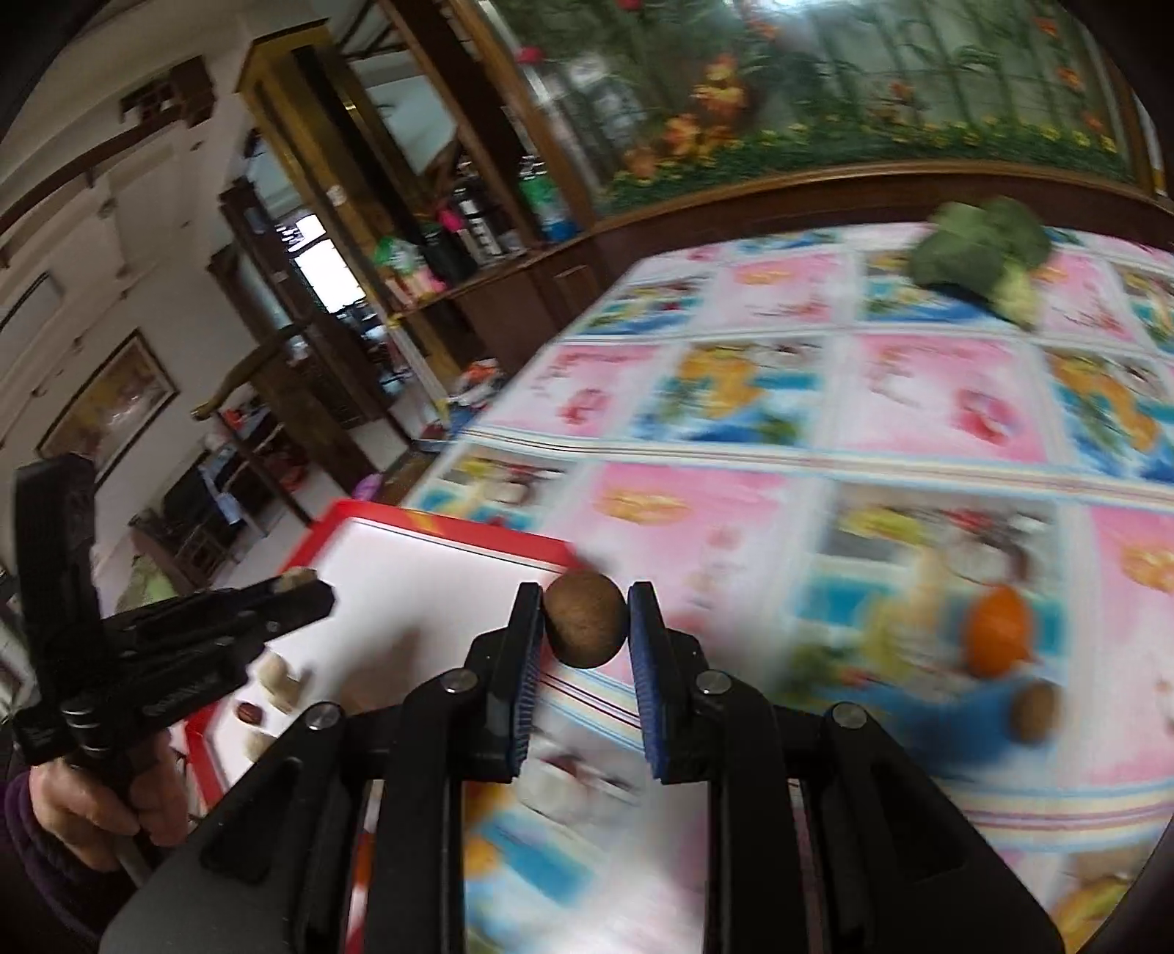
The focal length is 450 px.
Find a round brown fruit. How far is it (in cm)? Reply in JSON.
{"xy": [585, 618], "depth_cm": 10.9}
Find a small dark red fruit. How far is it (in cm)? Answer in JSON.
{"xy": [250, 714], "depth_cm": 22.2}
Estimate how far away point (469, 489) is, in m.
0.336
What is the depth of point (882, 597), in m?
0.146
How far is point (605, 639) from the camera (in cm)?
10.8
